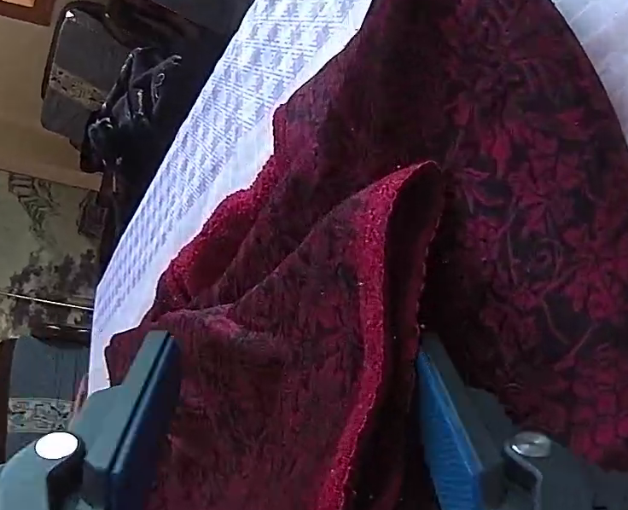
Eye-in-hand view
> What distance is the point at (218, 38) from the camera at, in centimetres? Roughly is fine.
127
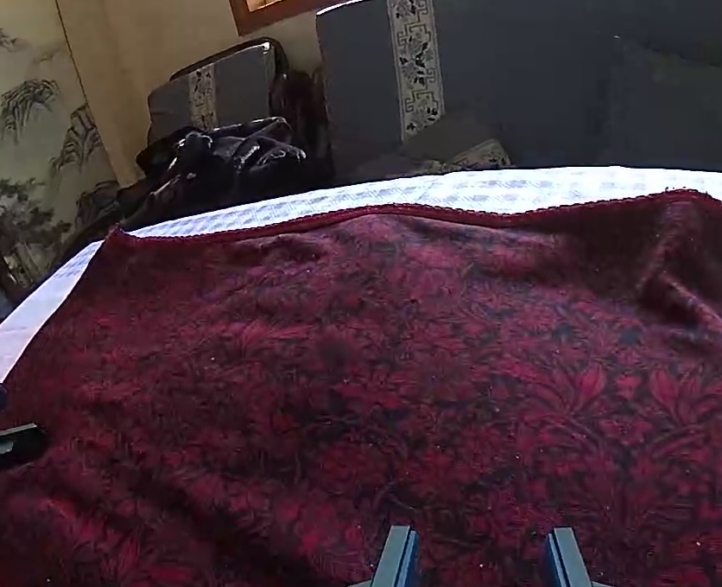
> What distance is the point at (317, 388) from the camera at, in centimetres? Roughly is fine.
20
